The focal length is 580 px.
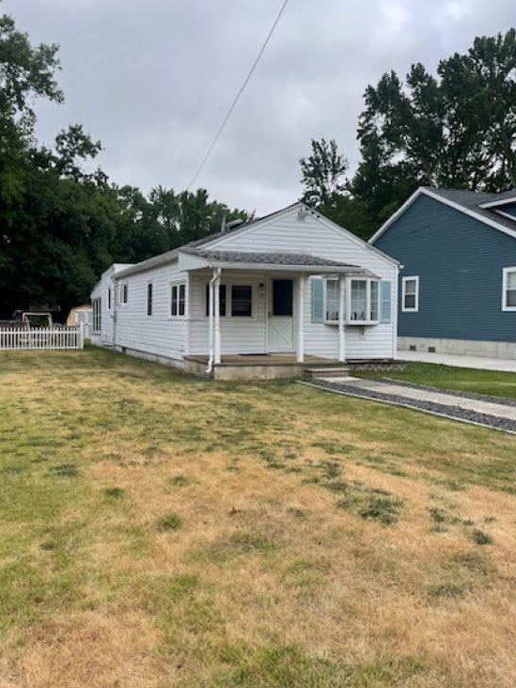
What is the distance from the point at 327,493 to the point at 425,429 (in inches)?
118

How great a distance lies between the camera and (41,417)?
24.3 feet

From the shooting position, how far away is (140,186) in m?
53.9

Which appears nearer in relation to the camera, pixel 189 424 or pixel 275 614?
pixel 275 614

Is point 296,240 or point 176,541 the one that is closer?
point 176,541

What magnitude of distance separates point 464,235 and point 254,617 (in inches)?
751

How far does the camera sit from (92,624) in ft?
8.45

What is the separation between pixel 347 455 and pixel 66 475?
8.58ft

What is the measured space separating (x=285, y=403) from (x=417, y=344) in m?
14.0

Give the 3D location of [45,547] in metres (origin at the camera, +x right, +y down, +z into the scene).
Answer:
(-1.25, 1.20, 3.37)

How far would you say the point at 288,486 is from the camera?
4.58 m

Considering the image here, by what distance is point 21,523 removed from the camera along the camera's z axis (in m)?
3.71

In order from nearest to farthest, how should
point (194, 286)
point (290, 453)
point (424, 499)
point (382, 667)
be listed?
point (382, 667) < point (424, 499) < point (290, 453) < point (194, 286)

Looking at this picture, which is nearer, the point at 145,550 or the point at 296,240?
the point at 145,550

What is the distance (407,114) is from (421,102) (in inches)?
46.3

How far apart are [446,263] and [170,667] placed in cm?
1991

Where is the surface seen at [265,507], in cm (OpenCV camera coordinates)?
(5, 116, 411)

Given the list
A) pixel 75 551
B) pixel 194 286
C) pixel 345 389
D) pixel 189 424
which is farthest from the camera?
pixel 194 286

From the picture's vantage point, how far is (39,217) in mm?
29092

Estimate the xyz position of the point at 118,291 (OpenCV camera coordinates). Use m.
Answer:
(-5.05, -1.89, 20.78)

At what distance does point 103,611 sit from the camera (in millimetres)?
2685

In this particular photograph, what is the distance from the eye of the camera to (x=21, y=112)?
29.2 m

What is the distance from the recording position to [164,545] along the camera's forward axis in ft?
11.2
